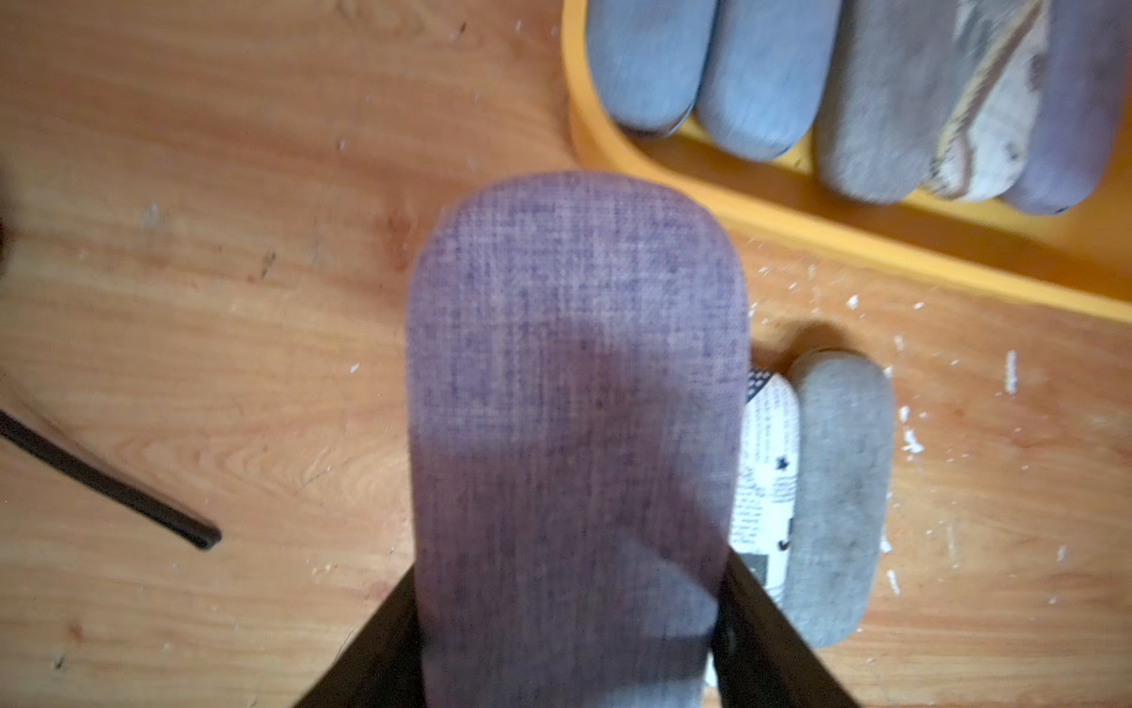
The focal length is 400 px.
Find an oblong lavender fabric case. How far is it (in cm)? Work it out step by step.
Pixel: (579, 350)
Endpoints: (410, 440), (739, 440)
Size in the image = 739 − 410 = 329 px
True size ≈ 5.8 cm
Distance from the camera = focal length × true size / size in the image = 400 × 5.8 / 329 = 7.1 cm
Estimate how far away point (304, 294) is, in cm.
19.2
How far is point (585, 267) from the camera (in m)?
0.06
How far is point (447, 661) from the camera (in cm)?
7.1
